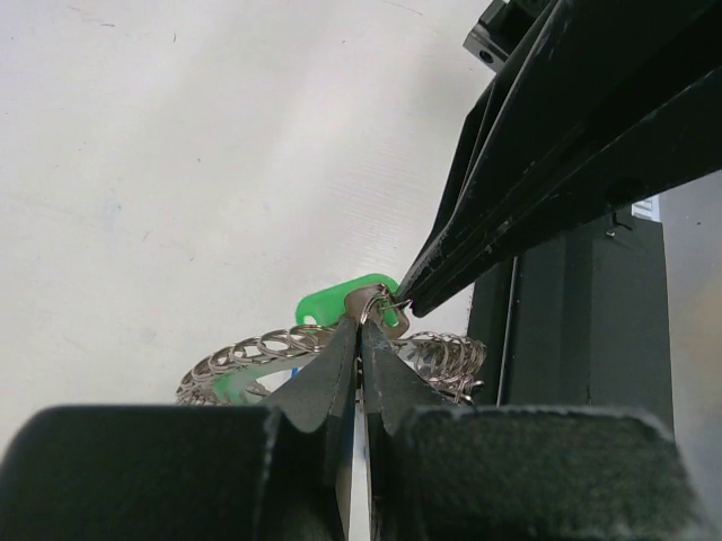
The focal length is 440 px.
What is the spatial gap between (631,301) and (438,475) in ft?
1.327

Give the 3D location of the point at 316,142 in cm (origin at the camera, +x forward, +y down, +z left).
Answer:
(41.1, -12.5, 4.4)

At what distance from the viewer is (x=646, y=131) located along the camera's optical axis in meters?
0.095

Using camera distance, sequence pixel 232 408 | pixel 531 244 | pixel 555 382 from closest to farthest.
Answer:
pixel 232 408 < pixel 531 244 < pixel 555 382

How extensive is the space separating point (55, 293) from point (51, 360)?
0.051 m

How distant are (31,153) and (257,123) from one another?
0.192 m

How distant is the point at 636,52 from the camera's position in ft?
0.282

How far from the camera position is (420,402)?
0.080 meters

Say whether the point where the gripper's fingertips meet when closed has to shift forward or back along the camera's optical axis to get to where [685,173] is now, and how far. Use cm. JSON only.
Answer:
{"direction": "back", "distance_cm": 5.3}

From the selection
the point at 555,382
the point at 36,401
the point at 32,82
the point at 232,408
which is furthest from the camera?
the point at 32,82

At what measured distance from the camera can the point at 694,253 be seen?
1.316 feet

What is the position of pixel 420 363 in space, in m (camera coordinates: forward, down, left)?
(0.178, 0.035, -0.023)

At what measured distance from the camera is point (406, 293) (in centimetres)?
15.8

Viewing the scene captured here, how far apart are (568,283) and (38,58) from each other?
1.734ft

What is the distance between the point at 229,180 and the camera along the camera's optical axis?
38.2 centimetres

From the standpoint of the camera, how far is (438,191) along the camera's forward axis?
0.404 m

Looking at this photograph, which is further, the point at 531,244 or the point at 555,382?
the point at 555,382

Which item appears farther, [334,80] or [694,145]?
[334,80]

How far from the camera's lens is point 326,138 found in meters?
0.415

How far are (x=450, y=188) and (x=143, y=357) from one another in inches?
10.03

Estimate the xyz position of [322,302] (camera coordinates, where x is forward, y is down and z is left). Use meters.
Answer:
(0.180, 0.010, 0.017)

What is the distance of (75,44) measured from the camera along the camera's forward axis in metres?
0.428

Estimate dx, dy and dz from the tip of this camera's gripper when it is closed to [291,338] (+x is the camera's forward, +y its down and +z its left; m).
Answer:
(0.024, 0.007, 0.026)

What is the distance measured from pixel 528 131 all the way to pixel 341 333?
73 millimetres

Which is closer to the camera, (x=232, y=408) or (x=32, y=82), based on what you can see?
(x=232, y=408)

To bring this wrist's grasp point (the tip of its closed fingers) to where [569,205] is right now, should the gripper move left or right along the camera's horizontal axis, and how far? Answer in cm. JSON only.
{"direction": "right", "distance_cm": 5.5}

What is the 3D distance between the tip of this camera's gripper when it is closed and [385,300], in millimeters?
22
